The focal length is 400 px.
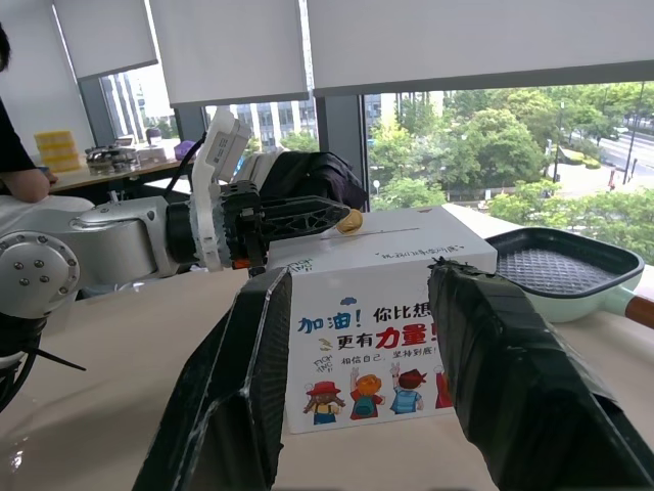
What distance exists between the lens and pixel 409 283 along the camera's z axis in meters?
0.29

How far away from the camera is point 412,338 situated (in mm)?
309

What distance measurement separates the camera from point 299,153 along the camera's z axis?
3.100ft

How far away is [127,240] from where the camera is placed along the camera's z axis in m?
0.28

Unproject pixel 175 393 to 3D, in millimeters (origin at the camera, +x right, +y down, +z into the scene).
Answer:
(-22, 22, 63)

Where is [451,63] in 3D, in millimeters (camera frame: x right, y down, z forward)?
(248, -338, 736)

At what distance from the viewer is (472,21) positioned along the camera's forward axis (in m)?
0.69

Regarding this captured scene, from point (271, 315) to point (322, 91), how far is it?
100.8 cm

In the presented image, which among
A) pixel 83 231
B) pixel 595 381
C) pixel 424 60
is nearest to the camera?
pixel 595 381

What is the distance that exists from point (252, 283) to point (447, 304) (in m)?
0.04

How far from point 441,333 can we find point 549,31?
0.69 metres

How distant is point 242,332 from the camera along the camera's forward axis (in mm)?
71

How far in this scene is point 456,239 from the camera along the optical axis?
30.6cm

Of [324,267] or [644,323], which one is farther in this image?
[644,323]

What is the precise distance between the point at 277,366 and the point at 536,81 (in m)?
0.71

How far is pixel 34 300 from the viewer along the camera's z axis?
272 millimetres

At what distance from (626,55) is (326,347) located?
573 mm

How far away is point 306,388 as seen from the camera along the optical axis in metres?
0.32

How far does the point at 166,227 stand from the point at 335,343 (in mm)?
150

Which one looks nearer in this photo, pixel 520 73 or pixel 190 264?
pixel 190 264

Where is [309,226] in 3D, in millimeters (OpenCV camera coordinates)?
(-5, -17, 316)

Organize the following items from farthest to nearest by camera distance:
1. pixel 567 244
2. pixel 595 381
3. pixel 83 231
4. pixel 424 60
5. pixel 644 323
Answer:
1. pixel 424 60
2. pixel 567 244
3. pixel 644 323
4. pixel 83 231
5. pixel 595 381
